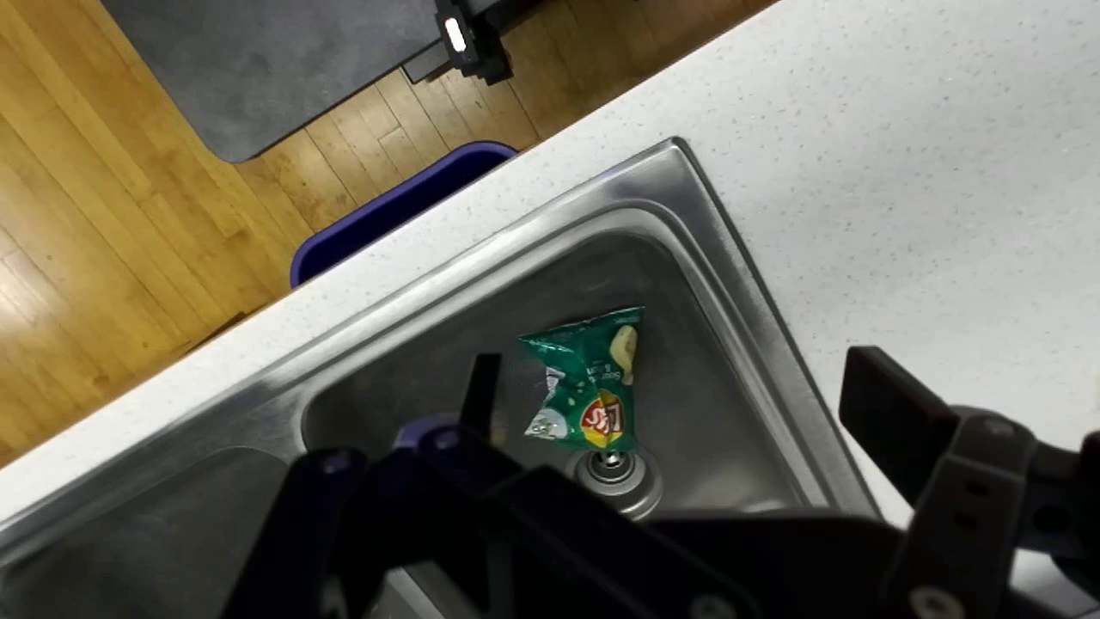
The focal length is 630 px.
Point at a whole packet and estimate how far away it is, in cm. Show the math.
Position in the image: (592, 379)
Edge pixels: (574, 447), (582, 320)
Size in the image = √((582 − 574)² + (447 − 320)²) = 127 px
Real size ≈ 12.0 cm
Depth = focal length × real size ÷ size in the image = 630 × 12.0 ÷ 127 = 59.5 cm
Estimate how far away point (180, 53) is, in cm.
42.1
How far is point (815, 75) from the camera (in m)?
0.435
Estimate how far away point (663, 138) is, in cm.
45.1
